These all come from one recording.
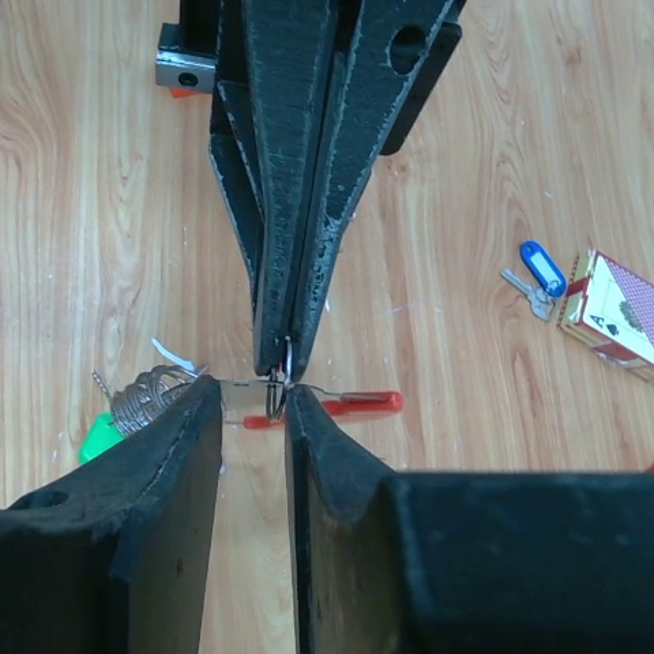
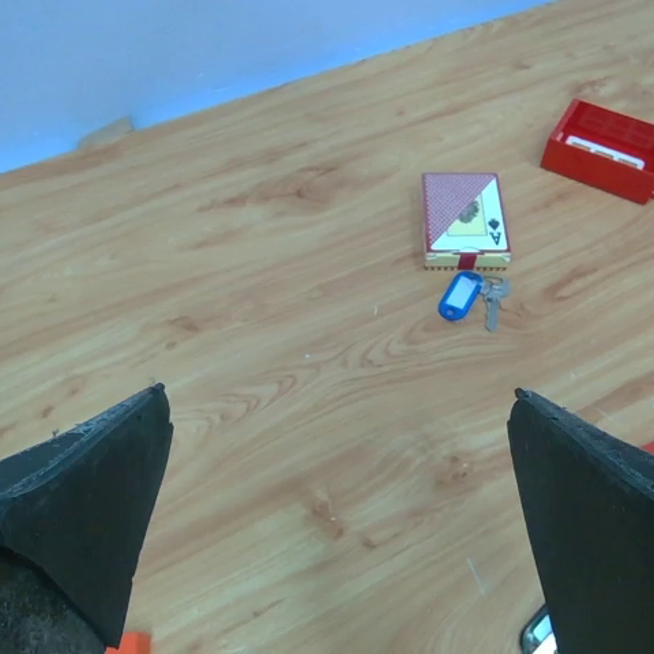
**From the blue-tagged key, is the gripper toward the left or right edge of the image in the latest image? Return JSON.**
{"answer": "left"}

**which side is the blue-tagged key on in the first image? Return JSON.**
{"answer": "right"}

